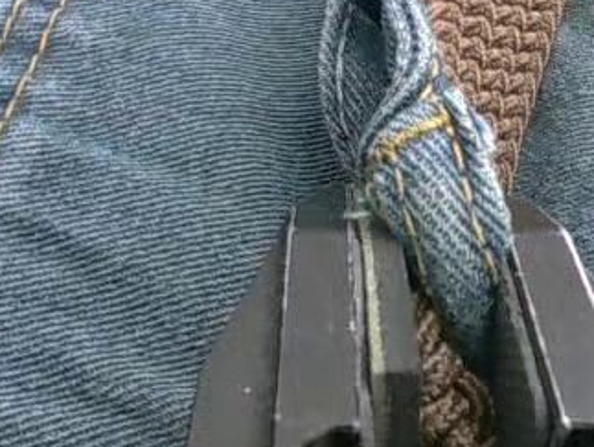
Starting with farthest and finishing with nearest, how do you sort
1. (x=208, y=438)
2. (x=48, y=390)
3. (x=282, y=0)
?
(x=282, y=0)
(x=48, y=390)
(x=208, y=438)

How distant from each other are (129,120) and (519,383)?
2.65 inches

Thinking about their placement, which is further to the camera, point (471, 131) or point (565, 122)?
point (565, 122)

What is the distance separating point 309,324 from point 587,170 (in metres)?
0.059

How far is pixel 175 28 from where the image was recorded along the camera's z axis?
0.112 metres

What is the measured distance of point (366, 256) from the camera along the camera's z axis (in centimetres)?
7.0

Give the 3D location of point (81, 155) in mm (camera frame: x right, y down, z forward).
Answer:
(-30, -9, 102)

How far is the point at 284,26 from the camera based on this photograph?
11.5 centimetres

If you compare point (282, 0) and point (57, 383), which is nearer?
point (57, 383)

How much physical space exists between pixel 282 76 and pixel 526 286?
58mm

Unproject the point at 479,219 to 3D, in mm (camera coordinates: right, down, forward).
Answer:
(18, 0, 70)

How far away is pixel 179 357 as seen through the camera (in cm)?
9.3

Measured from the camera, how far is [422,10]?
0.275ft

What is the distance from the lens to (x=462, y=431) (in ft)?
0.228

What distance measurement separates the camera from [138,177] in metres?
0.102

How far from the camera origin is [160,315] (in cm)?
9.5

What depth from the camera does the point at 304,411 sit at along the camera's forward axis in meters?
0.058

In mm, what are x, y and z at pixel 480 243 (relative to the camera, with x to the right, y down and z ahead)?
(18, 2, 70)

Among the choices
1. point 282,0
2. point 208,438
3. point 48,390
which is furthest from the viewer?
point 282,0

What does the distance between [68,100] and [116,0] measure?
0.063ft

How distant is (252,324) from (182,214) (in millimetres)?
39
